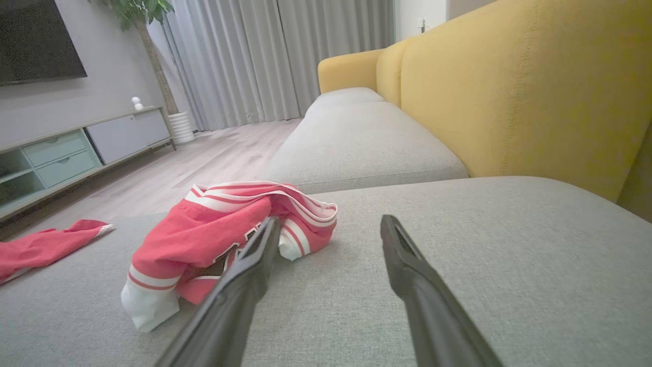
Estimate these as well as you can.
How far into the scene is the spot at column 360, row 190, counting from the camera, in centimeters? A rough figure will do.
That's 46 centimeters.
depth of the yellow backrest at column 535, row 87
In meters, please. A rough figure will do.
0.45 meters from the camera.
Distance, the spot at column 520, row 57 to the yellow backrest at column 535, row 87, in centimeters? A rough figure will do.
Approximately 6 centimeters.
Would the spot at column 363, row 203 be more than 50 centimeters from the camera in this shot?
no
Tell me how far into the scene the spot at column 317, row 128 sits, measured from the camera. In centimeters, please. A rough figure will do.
The camera is 100 centimeters from the spot at column 317, row 128.
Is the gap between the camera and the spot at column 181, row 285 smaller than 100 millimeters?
no
